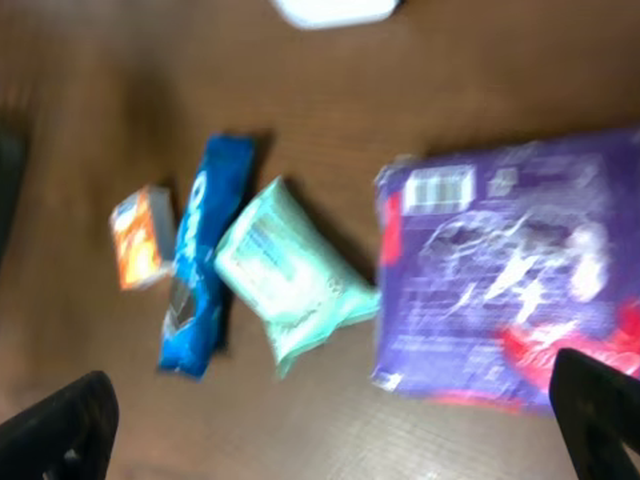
<question>If the blue Oreo pack had to be moved to sit on the centre marker, should it go right or left?</question>
<answer>Right.</answer>
<question>To centre the blue Oreo pack in the shot, which way should the camera pan, right or left?</question>
<answer>Left.</answer>
